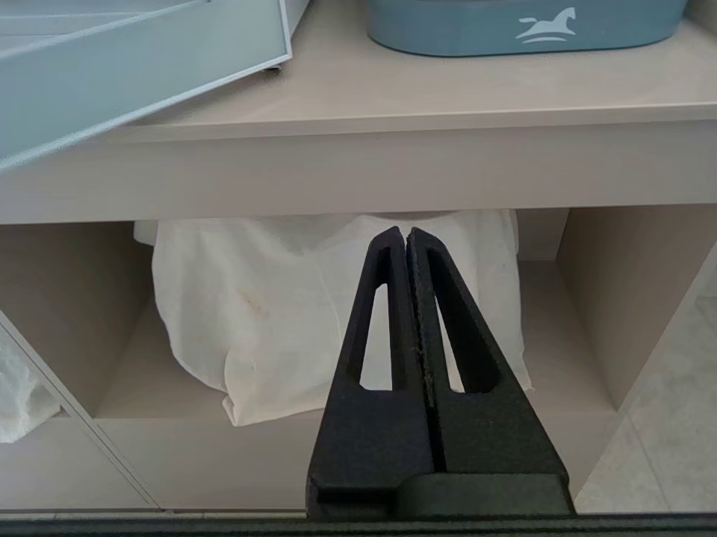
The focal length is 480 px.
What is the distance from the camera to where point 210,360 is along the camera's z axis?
0.762 metres

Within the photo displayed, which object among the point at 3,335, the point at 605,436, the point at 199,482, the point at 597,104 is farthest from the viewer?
the point at 199,482

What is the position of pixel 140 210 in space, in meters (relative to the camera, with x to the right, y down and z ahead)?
(-0.213, -0.057, 0.479)

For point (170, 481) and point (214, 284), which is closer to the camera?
point (214, 284)

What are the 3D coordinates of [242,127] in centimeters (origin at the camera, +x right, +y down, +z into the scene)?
(-9.6, -11.7, 40.6)

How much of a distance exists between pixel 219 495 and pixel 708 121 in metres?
0.981

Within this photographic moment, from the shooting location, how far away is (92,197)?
1.532 ft

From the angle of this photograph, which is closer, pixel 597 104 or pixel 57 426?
pixel 597 104

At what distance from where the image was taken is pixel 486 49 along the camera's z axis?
47.5cm

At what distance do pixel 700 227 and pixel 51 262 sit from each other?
2.704 feet

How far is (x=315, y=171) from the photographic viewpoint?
0.440m

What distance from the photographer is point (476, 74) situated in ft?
1.475

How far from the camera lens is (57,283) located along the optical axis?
2.303 feet

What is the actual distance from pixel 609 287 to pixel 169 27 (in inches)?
26.67

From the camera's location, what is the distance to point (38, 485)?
950 millimetres

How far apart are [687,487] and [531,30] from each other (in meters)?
1.051

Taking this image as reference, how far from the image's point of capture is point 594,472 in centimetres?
105.4

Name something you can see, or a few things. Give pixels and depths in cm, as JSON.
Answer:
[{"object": "white cloth", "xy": [290, 314], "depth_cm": 69.7}]
